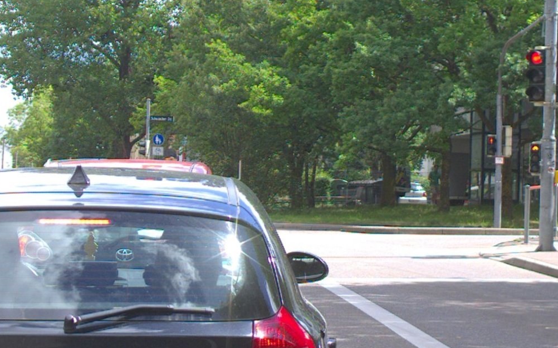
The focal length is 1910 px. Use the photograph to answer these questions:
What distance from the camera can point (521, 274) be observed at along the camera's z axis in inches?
978

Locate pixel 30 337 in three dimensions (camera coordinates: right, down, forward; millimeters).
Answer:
(-687, 450, 5251)

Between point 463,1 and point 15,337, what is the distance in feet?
203

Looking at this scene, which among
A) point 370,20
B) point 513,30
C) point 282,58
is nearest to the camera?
point 513,30

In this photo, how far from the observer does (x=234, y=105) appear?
70067 millimetres

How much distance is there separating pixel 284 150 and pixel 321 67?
23.1ft

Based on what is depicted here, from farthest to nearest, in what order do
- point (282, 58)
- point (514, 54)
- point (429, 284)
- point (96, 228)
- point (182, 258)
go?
point (282, 58), point (514, 54), point (429, 284), point (182, 258), point (96, 228)

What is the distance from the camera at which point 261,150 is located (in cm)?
7117

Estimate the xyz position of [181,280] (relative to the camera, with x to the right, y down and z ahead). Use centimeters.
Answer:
(-35, 38, 682)

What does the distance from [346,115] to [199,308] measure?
202ft

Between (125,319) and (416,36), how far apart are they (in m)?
53.0

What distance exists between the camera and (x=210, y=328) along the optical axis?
534 centimetres

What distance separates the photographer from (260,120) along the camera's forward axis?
6876 cm

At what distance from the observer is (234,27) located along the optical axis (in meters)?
73.9

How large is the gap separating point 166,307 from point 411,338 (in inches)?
410

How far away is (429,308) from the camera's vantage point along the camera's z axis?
1913 cm

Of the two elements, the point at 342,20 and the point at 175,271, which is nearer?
the point at 175,271

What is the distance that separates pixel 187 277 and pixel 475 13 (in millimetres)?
56720

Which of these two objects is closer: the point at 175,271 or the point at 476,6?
the point at 175,271

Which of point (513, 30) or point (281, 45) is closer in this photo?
point (513, 30)

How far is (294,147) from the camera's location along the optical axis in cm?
7069

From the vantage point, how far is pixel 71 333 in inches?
211

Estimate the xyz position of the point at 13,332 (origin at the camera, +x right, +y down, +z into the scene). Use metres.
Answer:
(-0.74, 0.44, 5.30)
